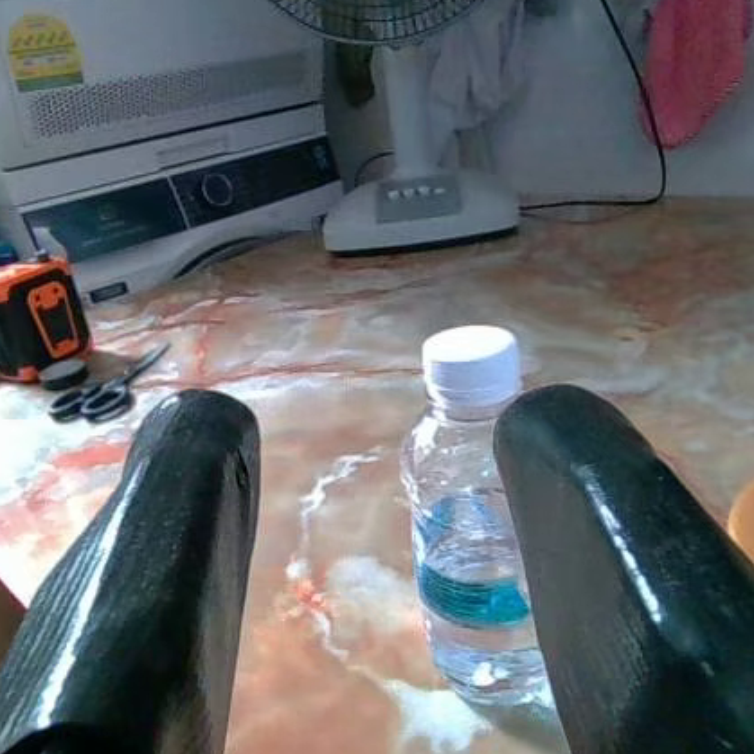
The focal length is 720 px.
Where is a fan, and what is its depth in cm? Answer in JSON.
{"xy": [375, 2], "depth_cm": 77.2}
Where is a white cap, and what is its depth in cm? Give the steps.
Position in the image: (472, 364)
Edge pixels: (423, 366), (519, 366)
Span in pixels = 519 - 423 = 96 px
Real span: about 2.9 cm
Distance = focal length * real span / span in pixels = 720 * 2.9 / 96 = 21.8 cm
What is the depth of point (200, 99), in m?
1.06
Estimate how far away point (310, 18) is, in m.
0.77
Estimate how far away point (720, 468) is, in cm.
36.5
